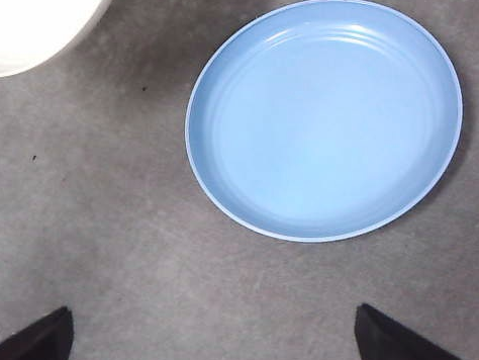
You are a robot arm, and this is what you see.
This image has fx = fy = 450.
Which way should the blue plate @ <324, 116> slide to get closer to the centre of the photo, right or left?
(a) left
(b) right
a
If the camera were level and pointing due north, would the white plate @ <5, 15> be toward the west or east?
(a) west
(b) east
a
